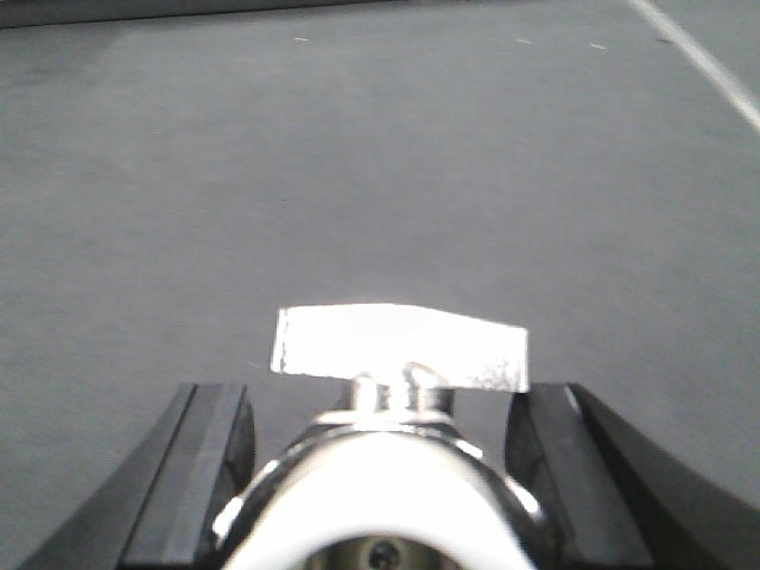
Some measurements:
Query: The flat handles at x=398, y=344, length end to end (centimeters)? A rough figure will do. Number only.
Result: 5
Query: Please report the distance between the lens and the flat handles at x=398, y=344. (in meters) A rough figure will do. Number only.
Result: 0.11
